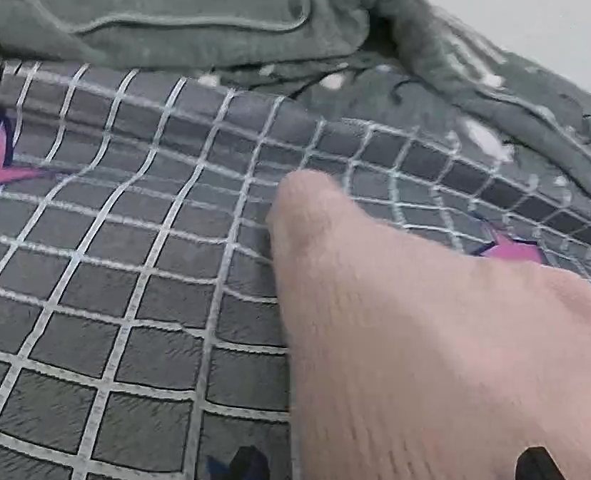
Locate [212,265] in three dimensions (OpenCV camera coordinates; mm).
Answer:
(-47, 13, 247)

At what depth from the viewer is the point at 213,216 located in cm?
29.0

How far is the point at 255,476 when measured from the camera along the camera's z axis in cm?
9.8

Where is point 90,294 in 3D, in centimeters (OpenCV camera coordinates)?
(-10.4, 2.2, 20.4)

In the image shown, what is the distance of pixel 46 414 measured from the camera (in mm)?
142

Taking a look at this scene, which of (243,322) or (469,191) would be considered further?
(469,191)

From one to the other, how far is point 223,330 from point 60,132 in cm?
24.4

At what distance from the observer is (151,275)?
0.228 meters

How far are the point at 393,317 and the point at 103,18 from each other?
370 millimetres

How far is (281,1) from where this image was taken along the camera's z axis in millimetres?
399

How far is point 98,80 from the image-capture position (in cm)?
31.6

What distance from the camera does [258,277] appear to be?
250mm

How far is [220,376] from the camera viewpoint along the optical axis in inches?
7.21

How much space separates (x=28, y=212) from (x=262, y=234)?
0.157m

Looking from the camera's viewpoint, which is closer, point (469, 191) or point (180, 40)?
point (180, 40)

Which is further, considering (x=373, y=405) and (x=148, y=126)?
(x=148, y=126)

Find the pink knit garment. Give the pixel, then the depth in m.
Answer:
(435, 387), 0.123 m

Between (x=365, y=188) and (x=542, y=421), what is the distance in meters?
0.287
